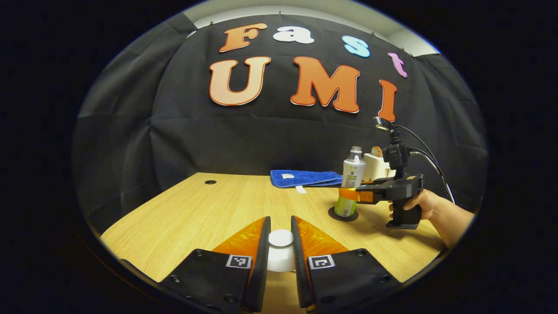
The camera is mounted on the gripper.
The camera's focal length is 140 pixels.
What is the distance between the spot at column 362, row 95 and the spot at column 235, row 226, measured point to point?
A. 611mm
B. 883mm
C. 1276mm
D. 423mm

D

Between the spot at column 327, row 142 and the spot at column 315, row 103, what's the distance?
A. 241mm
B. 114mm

B

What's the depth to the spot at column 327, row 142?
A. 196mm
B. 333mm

B

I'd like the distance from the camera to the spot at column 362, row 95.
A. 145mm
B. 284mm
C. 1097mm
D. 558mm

B

